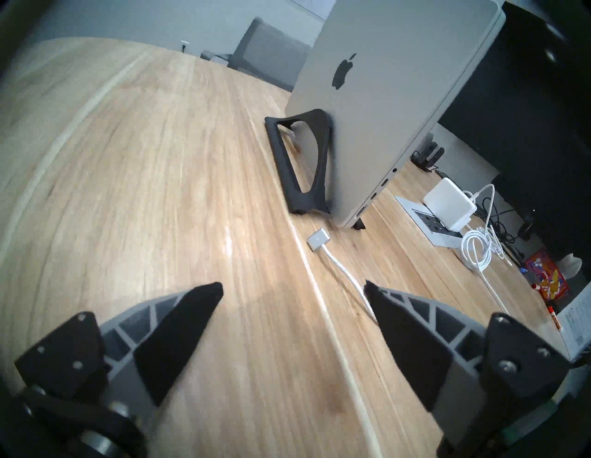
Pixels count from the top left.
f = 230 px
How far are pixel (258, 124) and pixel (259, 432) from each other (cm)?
36.2 cm
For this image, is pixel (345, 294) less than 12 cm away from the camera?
No
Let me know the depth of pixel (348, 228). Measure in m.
0.252 m
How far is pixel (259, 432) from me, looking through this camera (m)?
0.089 m
